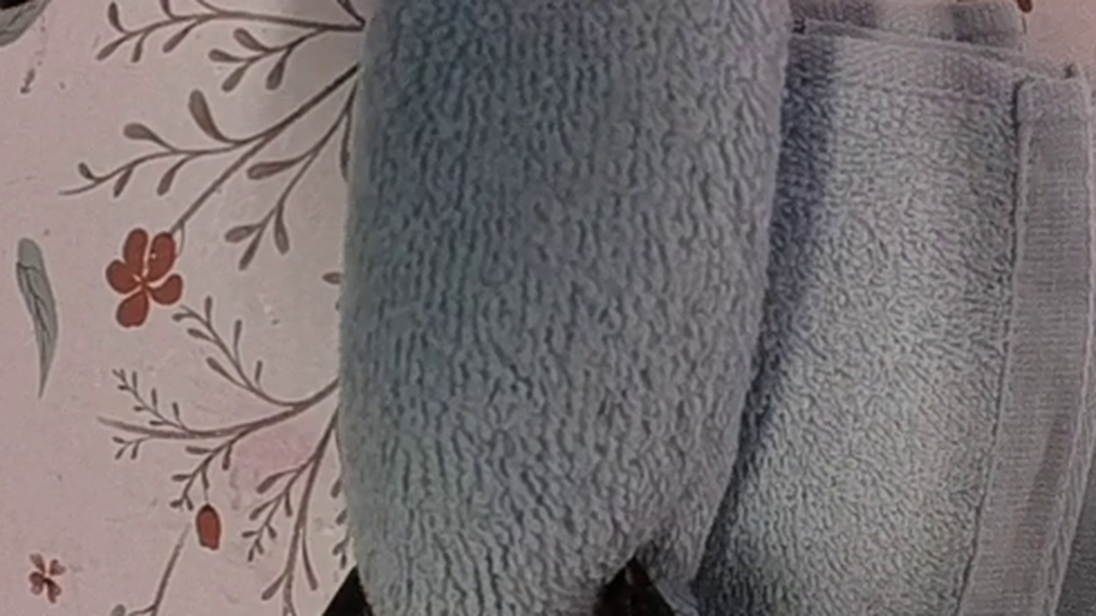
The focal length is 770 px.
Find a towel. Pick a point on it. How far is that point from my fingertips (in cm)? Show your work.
Where the fingertips would meet: at (495, 591), depth ≈ 9.3 cm
Towel: at (574, 81), depth ≈ 7.7 cm
Ahead = object depth − fingertip depth = 7.7 − 9.3 = -1.6 cm
Right of the fingertips ≈ 0.8 cm
Down from the fingertips ≈ -6.5 cm
Total distance = √(ahead² + right² + down²) = √((-1.6)² + 0.8² + (-6.5)²) = 6.7 cm
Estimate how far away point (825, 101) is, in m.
0.110
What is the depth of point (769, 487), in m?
0.099
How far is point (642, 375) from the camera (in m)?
0.075
